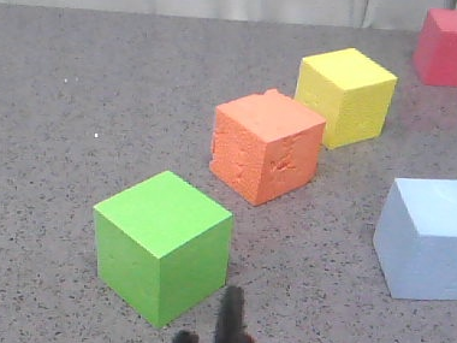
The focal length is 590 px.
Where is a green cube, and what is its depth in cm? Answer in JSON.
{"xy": [164, 235], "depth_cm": 33.3}
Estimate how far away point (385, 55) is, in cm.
67.7
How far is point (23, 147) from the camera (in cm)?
48.9
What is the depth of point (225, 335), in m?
0.116
